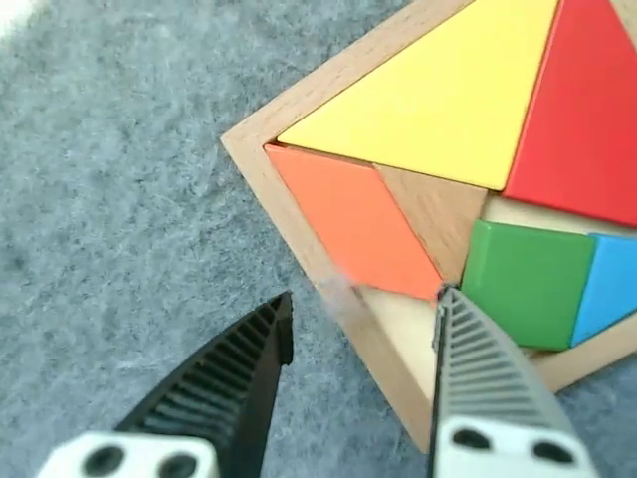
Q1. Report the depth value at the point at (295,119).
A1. 5.4 inches

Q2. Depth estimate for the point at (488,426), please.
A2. 3.0 inches

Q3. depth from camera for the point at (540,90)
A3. 5.0 inches

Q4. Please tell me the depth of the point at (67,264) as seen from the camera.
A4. 6.4 inches

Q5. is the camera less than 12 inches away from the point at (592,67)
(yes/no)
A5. Yes

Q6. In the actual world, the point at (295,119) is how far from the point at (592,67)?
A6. 3.3 inches

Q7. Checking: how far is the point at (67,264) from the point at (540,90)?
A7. 6.5 inches

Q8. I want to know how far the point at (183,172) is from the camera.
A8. 6.0 inches

